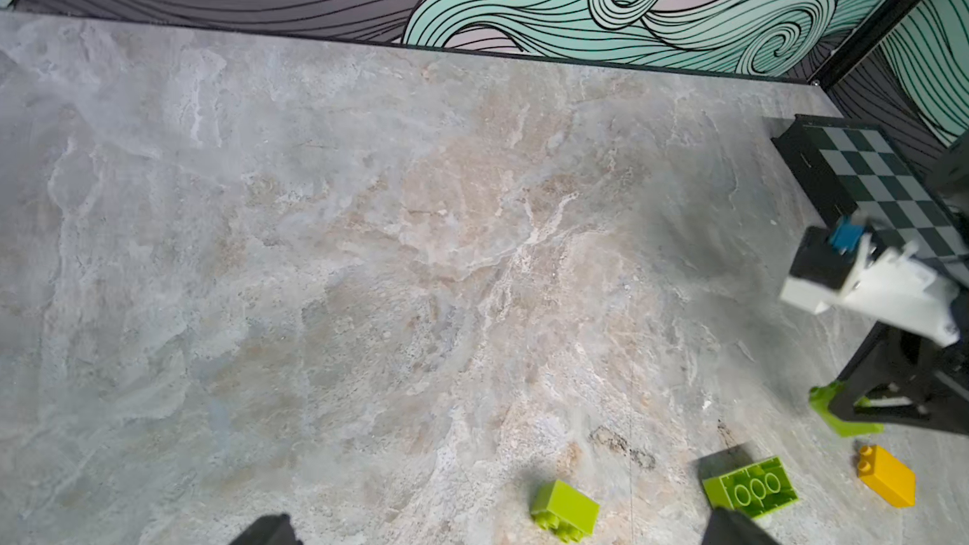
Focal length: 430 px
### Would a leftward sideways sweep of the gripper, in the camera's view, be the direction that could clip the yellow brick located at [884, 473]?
No

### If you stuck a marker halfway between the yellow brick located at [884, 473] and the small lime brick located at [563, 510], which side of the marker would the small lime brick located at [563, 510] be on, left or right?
Left

